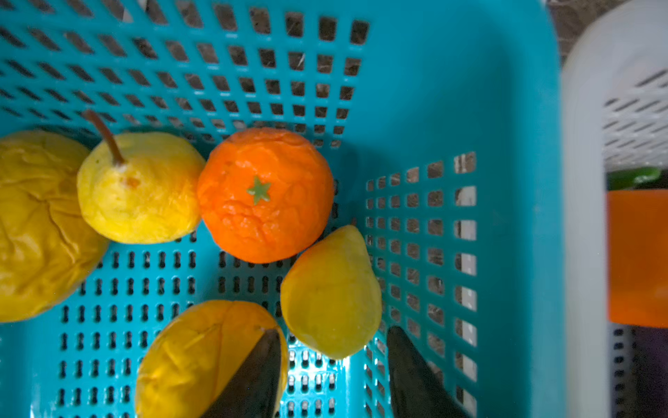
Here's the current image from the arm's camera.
**Question:** The yellow pear: lateral and vertical shift needed to align the TCP?
**Answer:** 7.7 cm left; 5.1 cm up

**Question:** What forward advance puts the fingertips level with the yellow pear?
**Answer:** around 2.7 cm

